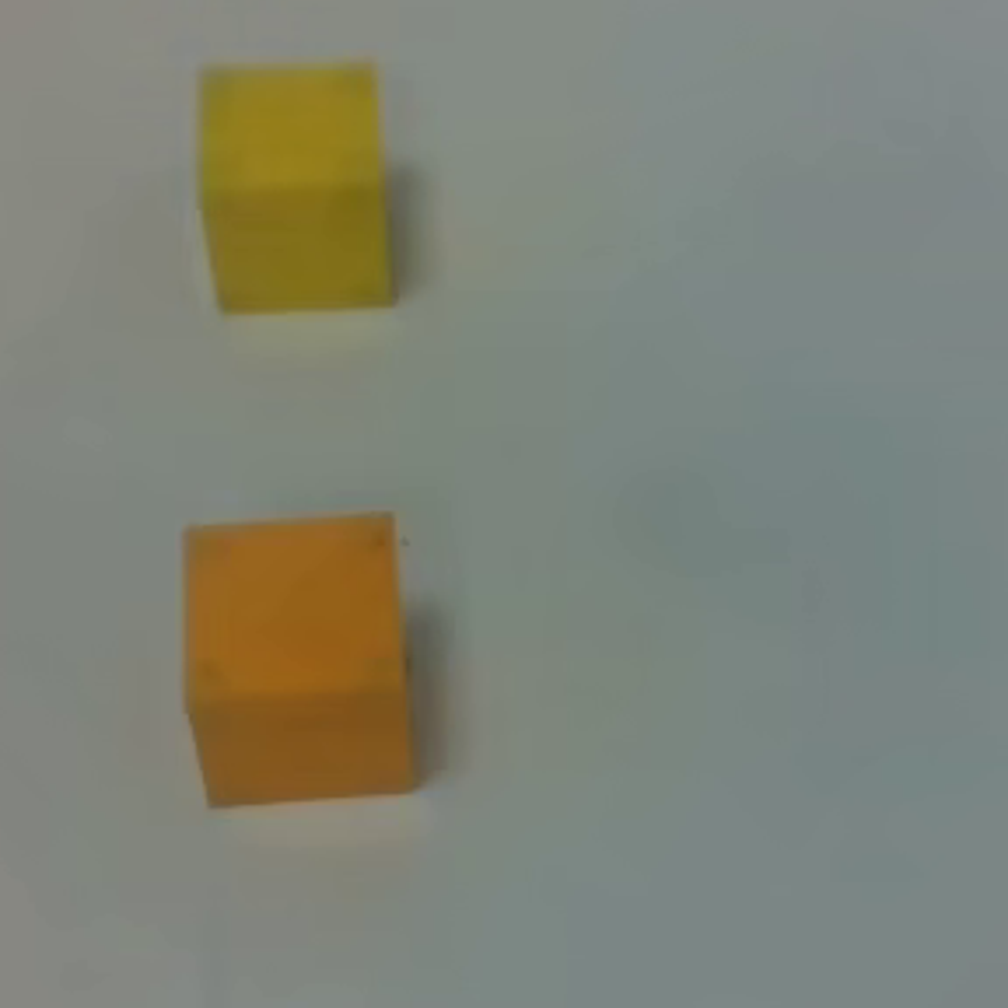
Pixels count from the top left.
Is the yellow cube @ 292,131 nearer to the camera than the orange cube @ 299,680, or the other way round? Format: JSON

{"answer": "orange cube"}

Does the width of the orange cube @ 299,680 exceed 9 cm? Format: JSON

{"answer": false}

For a two-finger grasp, how wide is the yellow cube @ 292,131? Answer in cm. Format: JSON

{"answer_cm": 3.9}

